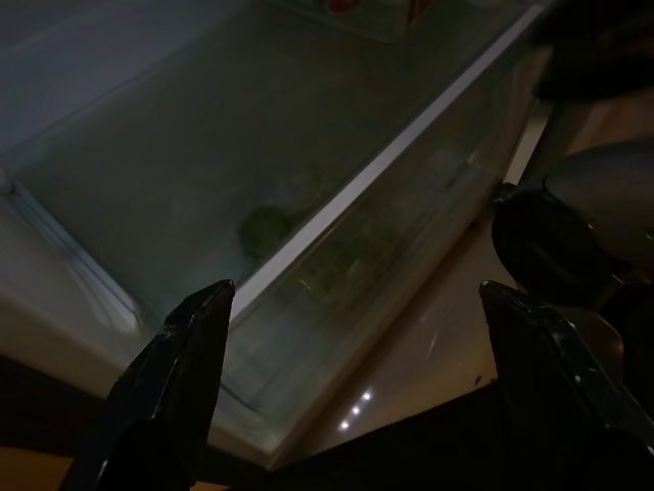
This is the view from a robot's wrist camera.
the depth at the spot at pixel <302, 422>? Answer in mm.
507 mm

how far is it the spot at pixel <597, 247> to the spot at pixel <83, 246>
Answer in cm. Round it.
38 cm

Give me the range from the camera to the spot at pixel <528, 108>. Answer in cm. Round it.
55 cm

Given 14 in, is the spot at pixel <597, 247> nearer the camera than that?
yep

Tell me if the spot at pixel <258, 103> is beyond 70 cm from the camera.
nope

